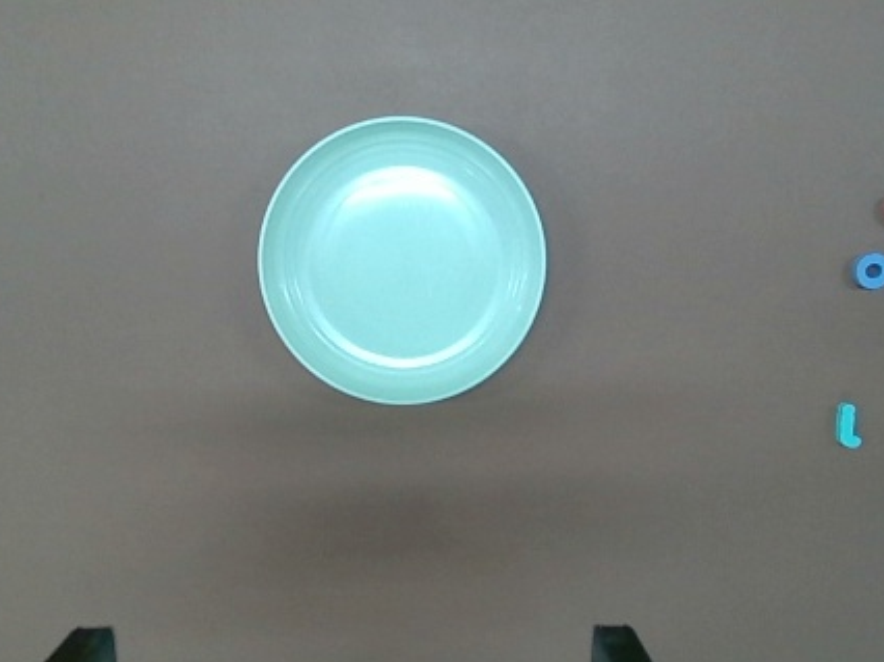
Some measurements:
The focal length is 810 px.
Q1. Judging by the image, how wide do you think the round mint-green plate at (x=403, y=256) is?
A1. About 195 mm.

